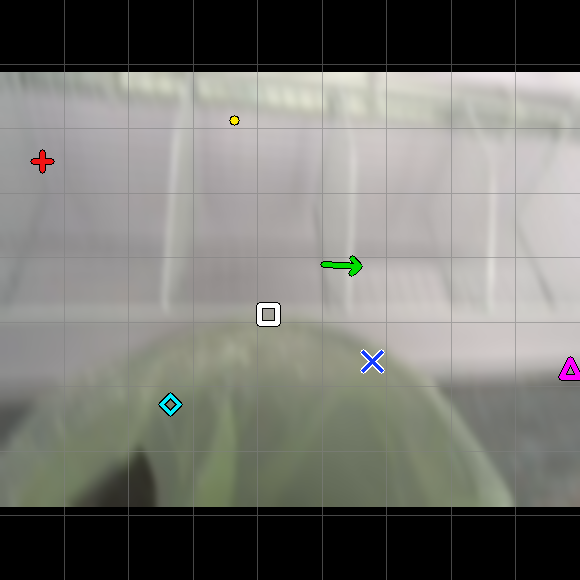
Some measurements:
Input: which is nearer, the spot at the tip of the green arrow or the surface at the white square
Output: The surface at the white square.
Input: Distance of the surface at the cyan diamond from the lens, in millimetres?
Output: 385 mm.
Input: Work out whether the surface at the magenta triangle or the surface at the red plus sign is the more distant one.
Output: The surface at the magenta triangle.
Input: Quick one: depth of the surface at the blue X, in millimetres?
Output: 373 mm.
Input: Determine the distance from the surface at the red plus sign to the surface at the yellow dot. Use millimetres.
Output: 155 mm.
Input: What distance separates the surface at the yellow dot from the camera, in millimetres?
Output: 442 mm.
